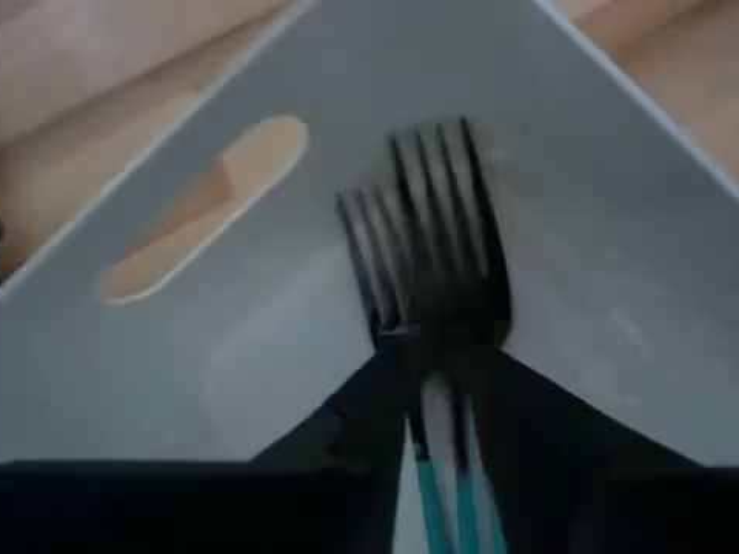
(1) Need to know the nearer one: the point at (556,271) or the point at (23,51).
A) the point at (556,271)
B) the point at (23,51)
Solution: A) the point at (556,271)
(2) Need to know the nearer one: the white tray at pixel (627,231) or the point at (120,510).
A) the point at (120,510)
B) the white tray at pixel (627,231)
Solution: A) the point at (120,510)
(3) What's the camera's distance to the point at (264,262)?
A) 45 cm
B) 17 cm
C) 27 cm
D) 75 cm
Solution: B) 17 cm
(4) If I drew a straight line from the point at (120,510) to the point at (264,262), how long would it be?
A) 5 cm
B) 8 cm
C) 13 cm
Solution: C) 13 cm
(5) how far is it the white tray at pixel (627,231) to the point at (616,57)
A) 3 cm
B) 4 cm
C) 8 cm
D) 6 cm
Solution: D) 6 cm
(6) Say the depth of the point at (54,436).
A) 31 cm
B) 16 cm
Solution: B) 16 cm
